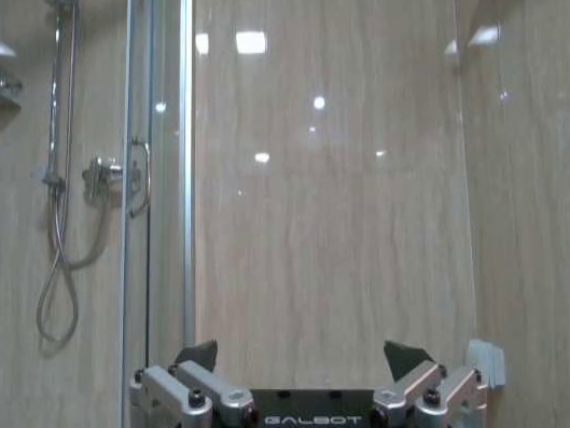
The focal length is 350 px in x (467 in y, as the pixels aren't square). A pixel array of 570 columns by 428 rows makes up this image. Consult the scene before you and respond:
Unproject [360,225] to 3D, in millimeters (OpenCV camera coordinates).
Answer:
(297, 35, 1384)

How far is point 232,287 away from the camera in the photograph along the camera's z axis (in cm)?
132.2

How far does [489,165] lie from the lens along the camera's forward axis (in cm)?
128.6

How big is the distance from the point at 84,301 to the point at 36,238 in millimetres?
257

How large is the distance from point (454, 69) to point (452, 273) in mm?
643

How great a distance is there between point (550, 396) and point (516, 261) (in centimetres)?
31.6

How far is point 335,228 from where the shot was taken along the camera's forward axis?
1.376 m

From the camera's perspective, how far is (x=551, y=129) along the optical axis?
1.005m

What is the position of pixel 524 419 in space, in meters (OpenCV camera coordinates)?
(0.765, 0.494, 1.092)

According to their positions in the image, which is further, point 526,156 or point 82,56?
point 82,56

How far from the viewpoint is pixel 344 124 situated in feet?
4.706

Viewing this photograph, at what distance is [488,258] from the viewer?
1288 millimetres

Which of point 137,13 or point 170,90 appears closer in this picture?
point 137,13

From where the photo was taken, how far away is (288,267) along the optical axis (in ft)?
4.410

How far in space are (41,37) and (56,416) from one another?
1.080 m

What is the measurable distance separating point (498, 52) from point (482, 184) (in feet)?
1.157

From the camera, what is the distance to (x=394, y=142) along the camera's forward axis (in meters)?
1.437

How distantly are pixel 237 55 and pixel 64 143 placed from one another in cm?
72.4

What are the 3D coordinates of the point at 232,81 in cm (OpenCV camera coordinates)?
(-21.4, -40.1, 142.7)

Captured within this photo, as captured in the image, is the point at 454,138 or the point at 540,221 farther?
the point at 454,138

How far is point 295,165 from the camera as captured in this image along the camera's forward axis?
1399mm
